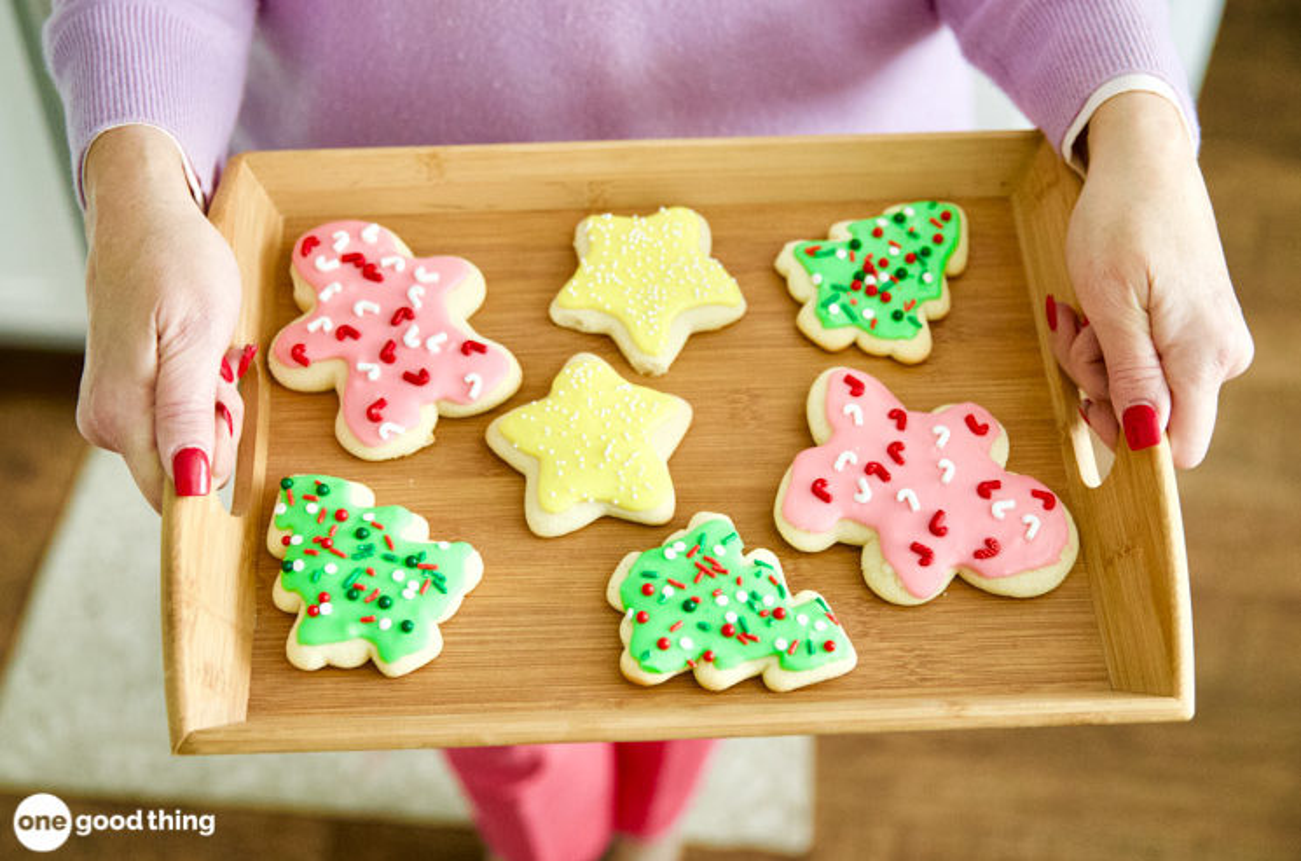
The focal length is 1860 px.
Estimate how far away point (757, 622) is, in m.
0.69
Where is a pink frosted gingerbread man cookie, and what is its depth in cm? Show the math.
Location: (921, 495)
Opposite edges: (805, 449), (1071, 564)
Span in pixels = sqrt((1071 - 805)^2 + (564 - 449)^2) = 290 px
Real span ≈ 11.2 cm
Distance from the camera = focal length * real span / span in pixels = 1860 * 11.2 / 290 = 71.8 cm
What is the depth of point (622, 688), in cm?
68.5
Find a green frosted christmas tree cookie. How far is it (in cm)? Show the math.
Location: (722, 615)
Opposite edges: (610, 580), (856, 655)
Span in pixels = sqrt((856 - 610)^2 + (655 - 580)^2) = 257 px
Real span ≈ 9.6 cm
Distance from the camera = focal length * real span / span in pixels = 1860 * 9.6 / 257 = 69.5 cm
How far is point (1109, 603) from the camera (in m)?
0.70
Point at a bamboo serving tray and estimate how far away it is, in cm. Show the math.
Location: (722, 461)
Opposite edges: (170, 503), (1169, 454)
Span in pixels = sqrt((1169 - 170)^2 + (503 - 454)^2) = 1000 px
Real span ≈ 39.3 cm
Distance from the camera = focal length * real span / span in pixels = 1860 * 39.3 / 1000 = 73.1 cm
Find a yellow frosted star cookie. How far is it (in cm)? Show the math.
Location: (592, 449)
Opposite edges: (502, 458), (685, 432)
Span in pixels = sqrt((685 - 502)^2 + (458 - 432)^2) = 185 px
Real span ≈ 7.3 cm
Distance from the camera = focal length * real span / span in pixels = 1860 * 7.3 / 185 = 73.4 cm
